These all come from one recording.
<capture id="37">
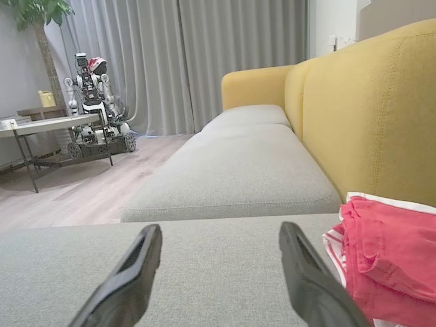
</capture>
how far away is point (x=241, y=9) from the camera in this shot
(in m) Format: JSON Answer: {"answer_m": 3.67}
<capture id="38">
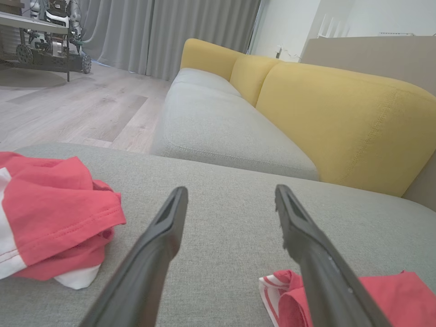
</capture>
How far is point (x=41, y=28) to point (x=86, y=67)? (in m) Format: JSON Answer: {"answer_m": 1.04}
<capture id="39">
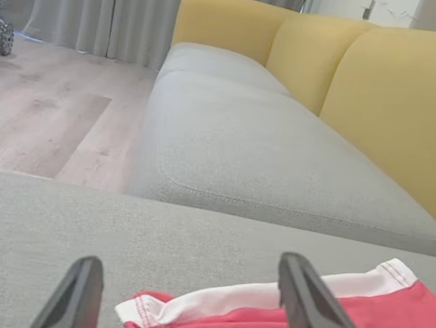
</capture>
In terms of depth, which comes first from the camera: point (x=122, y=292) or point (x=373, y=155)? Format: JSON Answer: {"answer": "point (x=122, y=292)"}
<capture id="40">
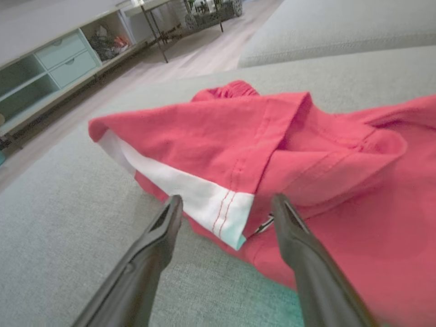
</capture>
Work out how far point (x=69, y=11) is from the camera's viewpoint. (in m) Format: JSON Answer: {"answer_m": 2.19}
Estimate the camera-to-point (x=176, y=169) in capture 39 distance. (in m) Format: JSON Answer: {"answer_m": 0.75}
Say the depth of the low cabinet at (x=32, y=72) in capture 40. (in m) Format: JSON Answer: {"answer_m": 1.83}
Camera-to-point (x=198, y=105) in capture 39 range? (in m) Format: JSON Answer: {"answer_m": 1.13}
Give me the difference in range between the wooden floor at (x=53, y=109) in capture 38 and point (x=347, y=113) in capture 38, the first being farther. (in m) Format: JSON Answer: {"answer_m": 0.75}
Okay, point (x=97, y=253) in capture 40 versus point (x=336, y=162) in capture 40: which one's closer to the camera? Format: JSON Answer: {"answer": "point (x=336, y=162) in capture 40"}
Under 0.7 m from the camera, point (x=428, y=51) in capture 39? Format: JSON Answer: {"answer": false}
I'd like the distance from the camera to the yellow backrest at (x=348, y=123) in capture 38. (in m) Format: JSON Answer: {"answer_m": 0.73}
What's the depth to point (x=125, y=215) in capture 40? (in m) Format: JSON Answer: {"answer_m": 0.20}
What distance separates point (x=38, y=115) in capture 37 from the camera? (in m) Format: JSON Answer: {"answer_m": 2.98}
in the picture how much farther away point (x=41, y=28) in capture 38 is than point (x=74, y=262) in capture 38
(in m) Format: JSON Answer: {"answer_m": 1.43}
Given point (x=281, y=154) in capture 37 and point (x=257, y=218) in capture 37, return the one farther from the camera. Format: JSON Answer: {"answer": "point (x=281, y=154) in capture 37"}
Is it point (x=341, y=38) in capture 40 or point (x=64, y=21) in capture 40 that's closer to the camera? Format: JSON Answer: {"answer": "point (x=341, y=38) in capture 40"}
